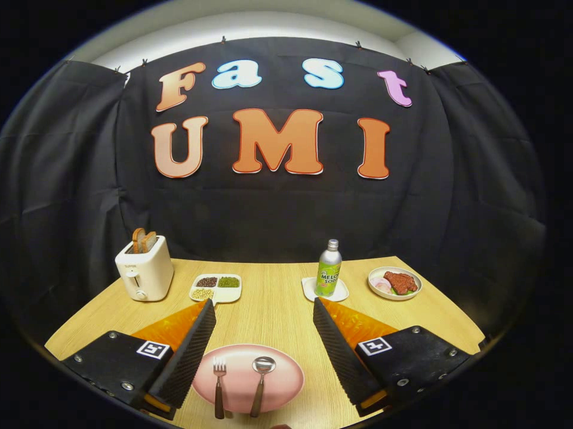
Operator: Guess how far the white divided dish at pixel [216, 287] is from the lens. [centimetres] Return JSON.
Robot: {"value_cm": 50.8}
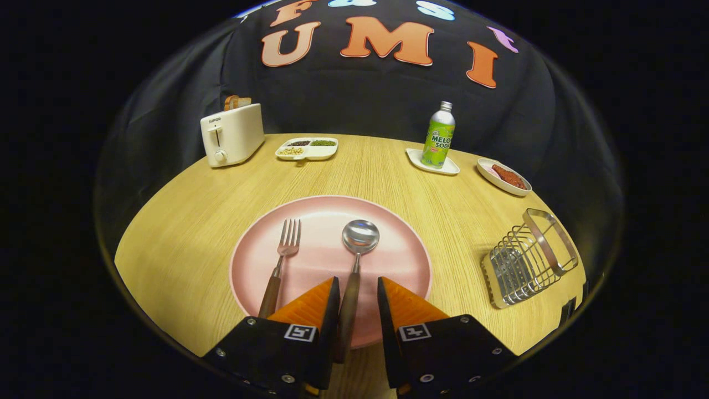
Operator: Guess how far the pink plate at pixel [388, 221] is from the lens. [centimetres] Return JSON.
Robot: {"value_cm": 21.8}
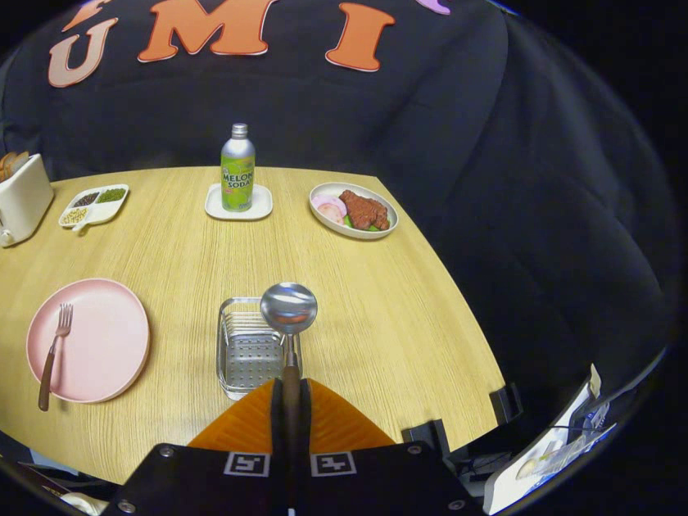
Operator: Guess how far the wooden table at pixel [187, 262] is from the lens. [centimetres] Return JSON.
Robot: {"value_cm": 35.9}
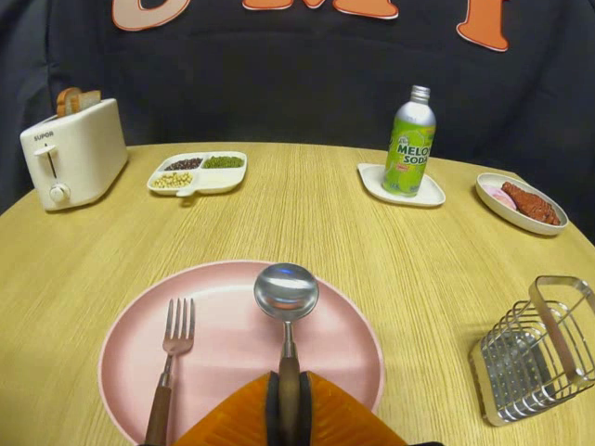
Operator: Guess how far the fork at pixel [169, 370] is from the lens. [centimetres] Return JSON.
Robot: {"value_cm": 16.2}
